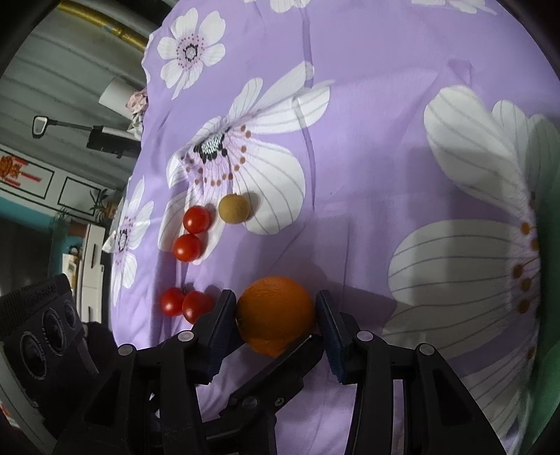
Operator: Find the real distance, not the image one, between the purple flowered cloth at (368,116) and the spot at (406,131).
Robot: About 2.7 centimetres
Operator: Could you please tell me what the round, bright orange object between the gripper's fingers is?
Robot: It looks like an orange or a similar citrus fruit.
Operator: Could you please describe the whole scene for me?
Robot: A black gripper is reaching over a table covered with a patterned cloth, with a round fruit at its fingers. Several smaller round items lie nearby, and part of a green object shows at the right edge. The background at the upper left is blurry and cluttered.
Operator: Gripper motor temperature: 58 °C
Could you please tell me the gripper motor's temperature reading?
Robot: The gripper motor temperature is 58 °C.
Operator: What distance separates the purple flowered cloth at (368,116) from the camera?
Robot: About 11.3 centimetres
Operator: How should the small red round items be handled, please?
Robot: Gently, with a light grip.
